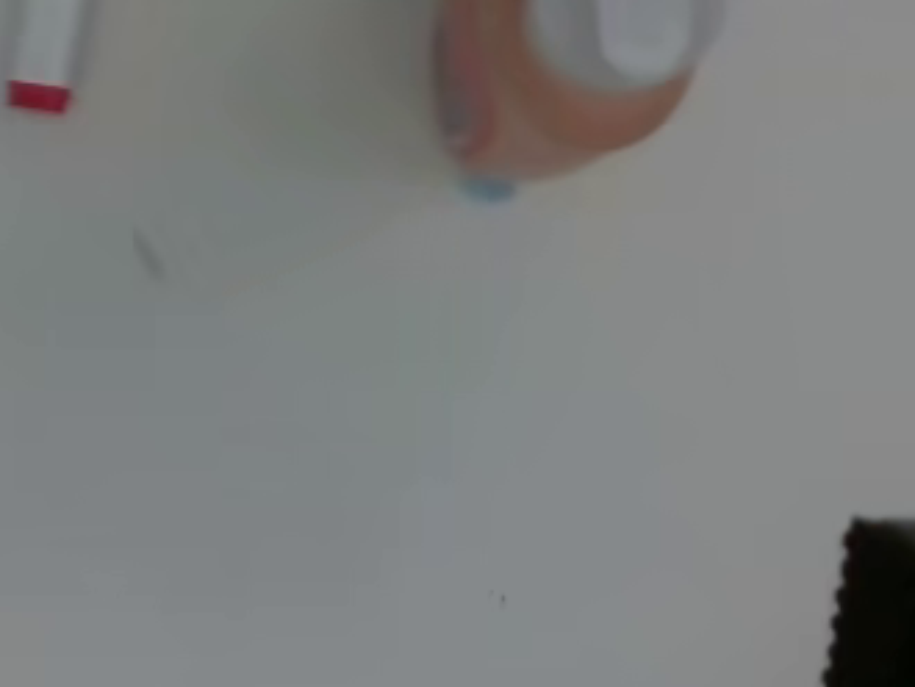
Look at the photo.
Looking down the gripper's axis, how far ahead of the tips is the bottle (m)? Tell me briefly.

0.135 m in the pointing direction.

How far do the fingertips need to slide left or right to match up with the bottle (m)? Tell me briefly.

Approximately 0.048 m right.

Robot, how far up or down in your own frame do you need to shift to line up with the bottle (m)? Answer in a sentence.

I'd say 0.003 m up.

